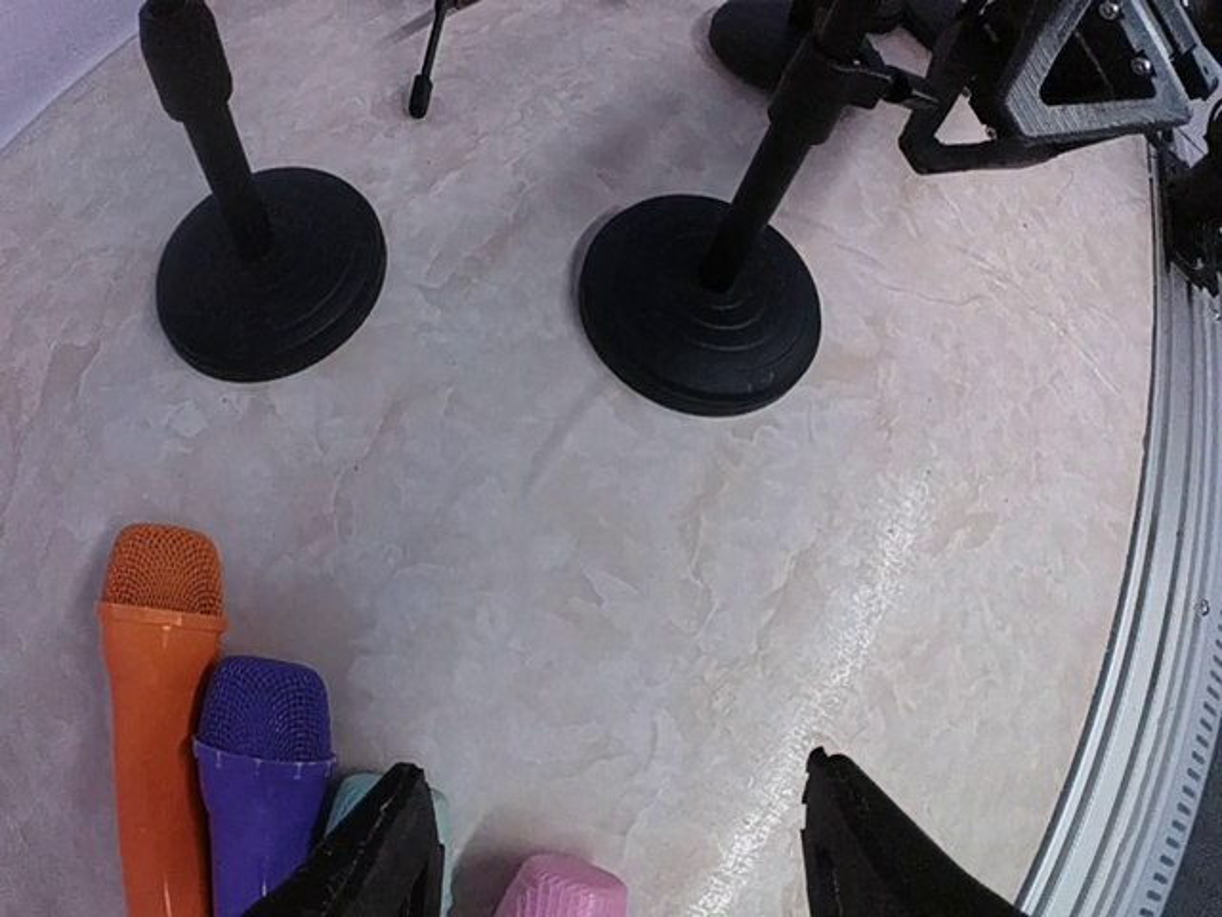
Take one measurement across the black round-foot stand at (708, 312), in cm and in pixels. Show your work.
True size ≈ 11.0 cm
Edge pixels: (590, 246), (806, 367)
Apparent size = √((806 - 590)² + (367 - 246)²) = 248 px
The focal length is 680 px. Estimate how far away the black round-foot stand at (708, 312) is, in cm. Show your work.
Distance = focal length · true size / apparent size = 680 · 11.0 / 248 = 30.2 cm
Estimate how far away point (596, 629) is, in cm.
24.8
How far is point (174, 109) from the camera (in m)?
0.163
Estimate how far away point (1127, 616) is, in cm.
29.3
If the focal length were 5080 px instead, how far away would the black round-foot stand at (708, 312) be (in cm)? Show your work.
Distance = focal length · true size / apparent size = 5080 · 11.0 / 248 = 225.3 cm
